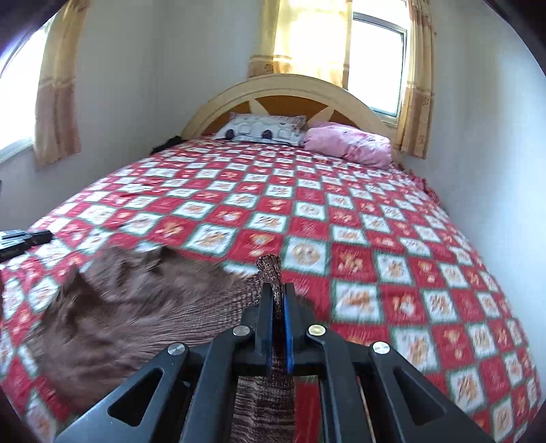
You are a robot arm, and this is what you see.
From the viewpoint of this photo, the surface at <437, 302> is 12 in away.
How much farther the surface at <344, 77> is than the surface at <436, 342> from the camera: 39 in.
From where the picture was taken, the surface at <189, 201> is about 21 in away.
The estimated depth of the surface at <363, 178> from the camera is 34 in.
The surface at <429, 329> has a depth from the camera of 10 in.
